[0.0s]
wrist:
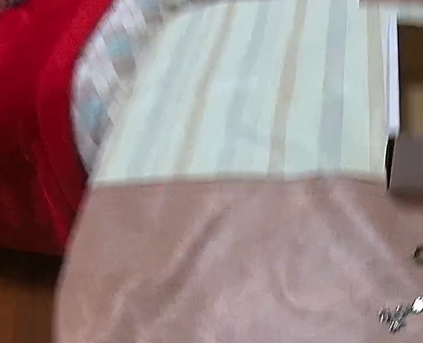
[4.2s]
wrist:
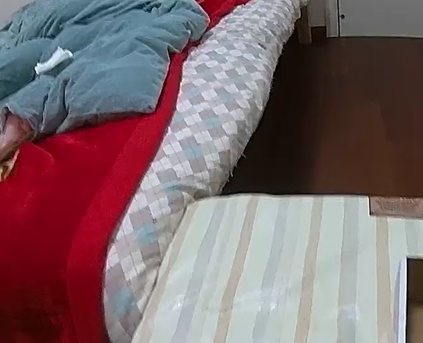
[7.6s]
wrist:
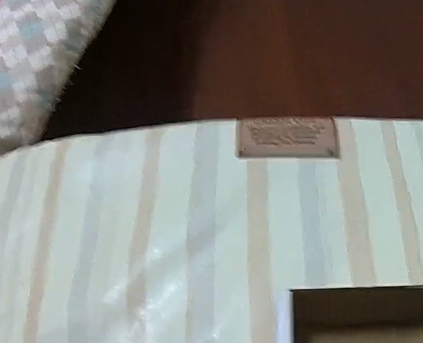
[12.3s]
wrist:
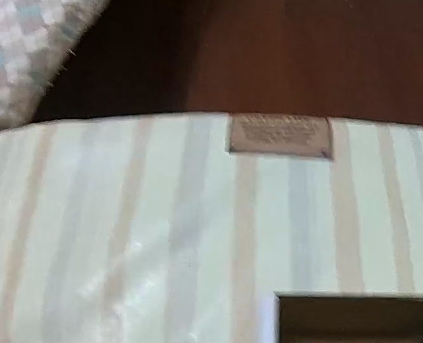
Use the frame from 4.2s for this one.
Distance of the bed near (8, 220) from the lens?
52.5cm
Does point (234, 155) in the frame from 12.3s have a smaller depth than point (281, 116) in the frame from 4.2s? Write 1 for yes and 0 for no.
1
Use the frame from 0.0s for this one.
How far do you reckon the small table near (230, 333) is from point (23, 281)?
91.2cm
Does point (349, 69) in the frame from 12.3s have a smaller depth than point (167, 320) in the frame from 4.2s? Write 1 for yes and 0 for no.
0
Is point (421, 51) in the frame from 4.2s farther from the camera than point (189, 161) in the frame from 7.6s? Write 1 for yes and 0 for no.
1
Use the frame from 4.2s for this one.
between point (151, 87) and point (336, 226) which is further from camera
Point (151, 87)
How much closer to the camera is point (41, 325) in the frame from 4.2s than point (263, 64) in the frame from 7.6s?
51.7cm
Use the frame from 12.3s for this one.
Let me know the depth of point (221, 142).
27.5cm
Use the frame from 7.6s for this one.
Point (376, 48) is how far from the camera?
99.3cm
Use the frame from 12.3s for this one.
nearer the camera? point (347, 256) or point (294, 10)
Point (347, 256)
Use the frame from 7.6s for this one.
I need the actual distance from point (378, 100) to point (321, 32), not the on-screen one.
29.8cm
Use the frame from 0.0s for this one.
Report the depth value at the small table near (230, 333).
23.7cm
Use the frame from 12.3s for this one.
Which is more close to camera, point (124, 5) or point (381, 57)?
Point (381, 57)
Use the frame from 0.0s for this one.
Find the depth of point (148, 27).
46.7cm
